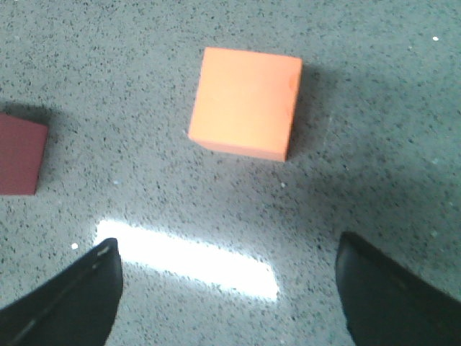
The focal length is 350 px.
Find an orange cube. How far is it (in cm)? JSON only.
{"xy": [247, 93], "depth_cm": 21.8}
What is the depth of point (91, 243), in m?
0.287
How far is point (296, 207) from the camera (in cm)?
26.7
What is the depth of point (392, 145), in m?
0.262
